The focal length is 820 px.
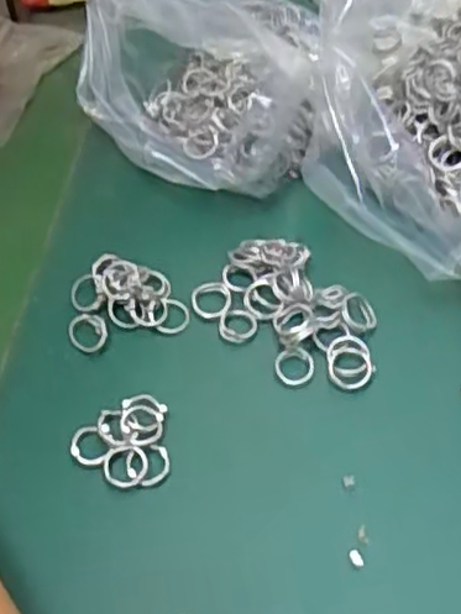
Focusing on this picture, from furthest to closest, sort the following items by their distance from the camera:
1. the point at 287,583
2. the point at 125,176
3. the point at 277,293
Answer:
1. the point at 125,176
2. the point at 277,293
3. the point at 287,583

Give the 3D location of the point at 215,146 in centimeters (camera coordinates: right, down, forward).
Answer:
(-0.9, -9.3, 47.5)

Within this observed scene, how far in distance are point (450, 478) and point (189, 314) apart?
15.7 cm

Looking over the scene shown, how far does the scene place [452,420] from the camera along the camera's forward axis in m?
0.412

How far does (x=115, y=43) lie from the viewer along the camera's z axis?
51.8 cm

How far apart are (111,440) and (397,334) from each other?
16.2 cm

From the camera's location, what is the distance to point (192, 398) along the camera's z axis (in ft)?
1.356

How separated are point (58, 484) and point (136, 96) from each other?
26.2cm

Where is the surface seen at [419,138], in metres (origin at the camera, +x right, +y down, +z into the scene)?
(0.111, -0.099, 0.492)

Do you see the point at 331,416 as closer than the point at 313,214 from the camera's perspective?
Yes

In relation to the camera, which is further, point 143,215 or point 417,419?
point 143,215

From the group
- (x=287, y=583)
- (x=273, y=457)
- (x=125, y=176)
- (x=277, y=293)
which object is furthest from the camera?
(x=125, y=176)

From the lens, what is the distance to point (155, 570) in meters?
0.359

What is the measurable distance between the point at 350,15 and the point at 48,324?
0.240m

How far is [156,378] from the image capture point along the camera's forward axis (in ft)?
1.374

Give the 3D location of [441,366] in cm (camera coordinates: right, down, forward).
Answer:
(10.9, 3.1, 43.0)

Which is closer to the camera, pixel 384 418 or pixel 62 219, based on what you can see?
pixel 384 418

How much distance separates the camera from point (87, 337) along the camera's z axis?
1.426ft

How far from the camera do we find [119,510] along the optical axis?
14.93 inches

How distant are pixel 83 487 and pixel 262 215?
19.9 centimetres

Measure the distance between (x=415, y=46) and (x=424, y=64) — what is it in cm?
3.6

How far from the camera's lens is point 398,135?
502 millimetres

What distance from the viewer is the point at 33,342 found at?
42.9 centimetres
